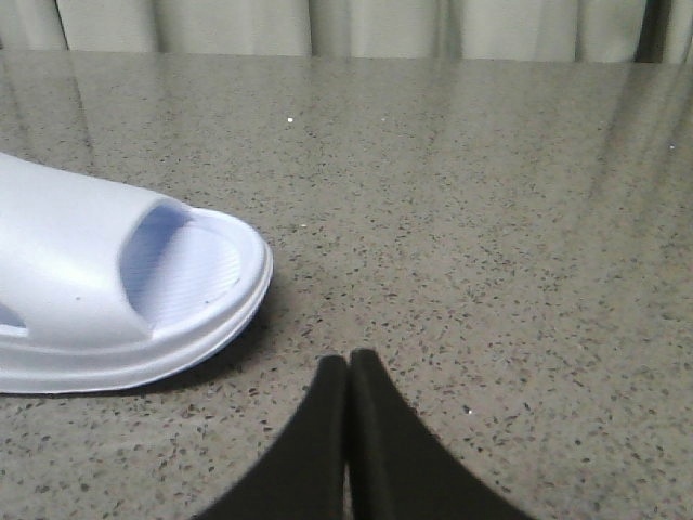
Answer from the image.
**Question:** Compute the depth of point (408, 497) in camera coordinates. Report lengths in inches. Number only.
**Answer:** 2.5

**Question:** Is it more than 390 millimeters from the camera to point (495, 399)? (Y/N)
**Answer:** N

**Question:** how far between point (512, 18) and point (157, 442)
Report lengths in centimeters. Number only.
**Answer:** 56.1

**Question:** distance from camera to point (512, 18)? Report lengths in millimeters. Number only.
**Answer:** 573

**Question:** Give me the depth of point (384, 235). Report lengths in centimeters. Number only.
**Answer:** 27.1

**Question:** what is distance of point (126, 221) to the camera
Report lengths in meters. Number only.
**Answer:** 0.195

